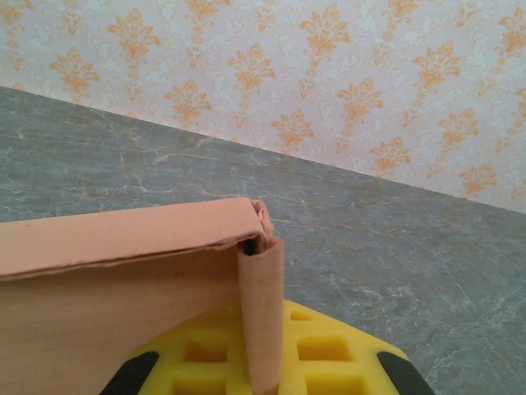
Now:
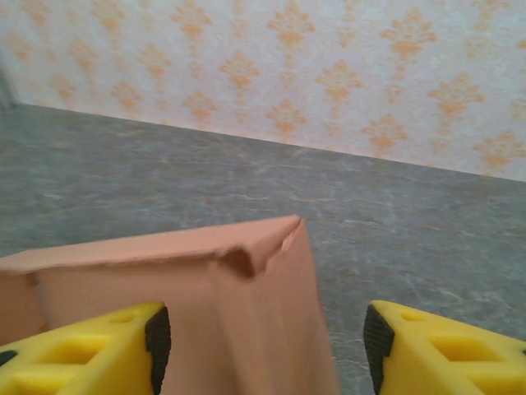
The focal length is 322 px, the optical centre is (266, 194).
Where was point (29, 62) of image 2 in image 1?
out of view
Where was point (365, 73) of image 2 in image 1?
[280, 63]
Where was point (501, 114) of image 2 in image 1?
[395, 122]
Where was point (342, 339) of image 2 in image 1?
hidden
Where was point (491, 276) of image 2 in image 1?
[400, 272]
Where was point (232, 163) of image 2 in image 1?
[122, 147]
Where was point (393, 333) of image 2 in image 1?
on the gripper
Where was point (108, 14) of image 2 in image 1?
out of view
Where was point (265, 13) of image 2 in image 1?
out of view
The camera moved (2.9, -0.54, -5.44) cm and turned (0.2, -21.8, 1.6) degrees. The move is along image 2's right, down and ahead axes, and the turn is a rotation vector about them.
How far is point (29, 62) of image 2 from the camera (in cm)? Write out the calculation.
In image 1: out of view, so can't triangulate
Depth ~ 57.8 cm
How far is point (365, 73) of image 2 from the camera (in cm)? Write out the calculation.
In image 1: (280, 63)
Lens distortion: small
Without the rotation = (280, 63) rotated by (-0.2, 21.8, -1.6) degrees = (407, 50)
Parallax in x = 407 - 365 = 42 px
Pixels from centre = 407 - 266 = 141 px
Depth = (focal length * move right - pixels from centre * move ahead) / parallax = (322 * 2.9 - 141 * (-5.44)) / 42 = (933.8 - (-767.04)) / 42 = 1700.84 / 42 = 40.5 cm
